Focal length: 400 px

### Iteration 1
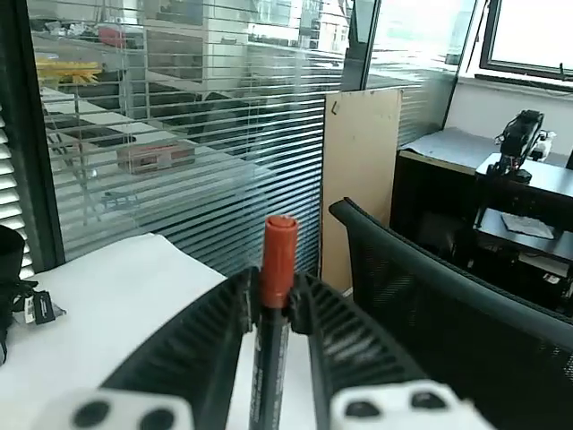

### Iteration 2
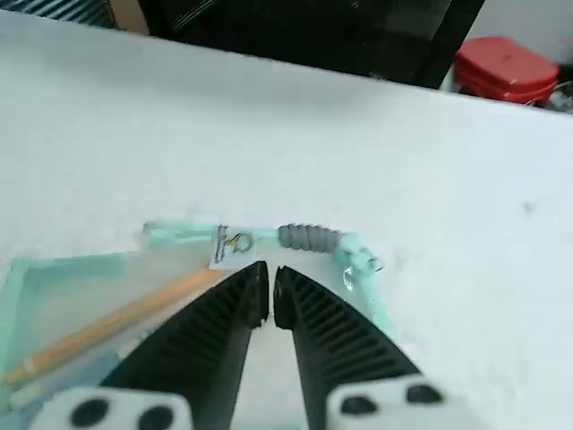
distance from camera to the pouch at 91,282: 26.2 centimeters
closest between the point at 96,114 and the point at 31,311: the point at 31,311
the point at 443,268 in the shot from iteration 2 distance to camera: 29.6 centimeters
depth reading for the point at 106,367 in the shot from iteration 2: 22.5 centimeters
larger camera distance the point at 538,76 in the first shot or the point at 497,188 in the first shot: the point at 538,76 in the first shot
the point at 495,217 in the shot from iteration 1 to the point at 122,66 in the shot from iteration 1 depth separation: 55.9 centimeters
